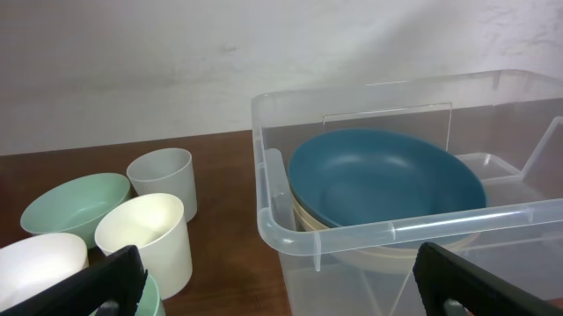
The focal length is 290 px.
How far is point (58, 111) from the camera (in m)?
0.562
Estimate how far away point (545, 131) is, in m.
0.365
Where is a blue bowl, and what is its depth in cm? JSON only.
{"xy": [372, 175], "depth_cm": 37.5}
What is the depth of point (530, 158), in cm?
38.8
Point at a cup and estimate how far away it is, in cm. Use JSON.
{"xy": [143, 224], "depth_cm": 29.2}
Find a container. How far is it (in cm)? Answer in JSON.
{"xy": [487, 114], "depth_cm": 42.5}
